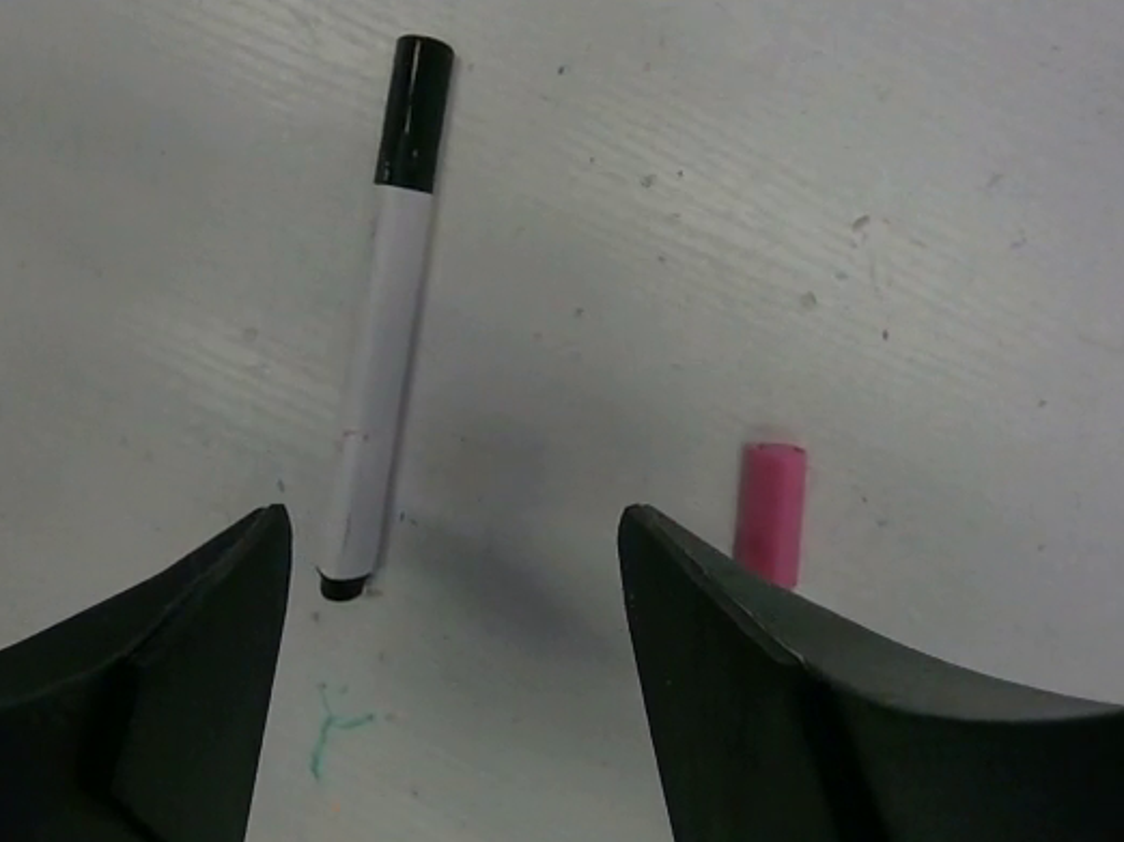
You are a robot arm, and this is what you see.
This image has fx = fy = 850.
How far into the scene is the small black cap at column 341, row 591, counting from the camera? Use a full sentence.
Seen from the camera, the small black cap at column 341, row 591 lies at a depth of 7.8 inches.
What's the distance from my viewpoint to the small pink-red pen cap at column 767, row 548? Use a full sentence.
Relative to the camera, the small pink-red pen cap at column 767, row 548 sits at a depth of 7.2 inches.
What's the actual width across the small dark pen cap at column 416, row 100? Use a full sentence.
Side to side, the width of the small dark pen cap at column 416, row 100 is about 0.5 inches.
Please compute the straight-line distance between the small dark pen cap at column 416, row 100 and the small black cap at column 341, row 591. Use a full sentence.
Taking depth into account, the small dark pen cap at column 416, row 100 and the small black cap at column 341, row 591 are 4.4 inches apart.
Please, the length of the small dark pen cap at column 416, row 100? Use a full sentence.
Measured end to end, the small dark pen cap at column 416, row 100 is approximately 1.2 inches.
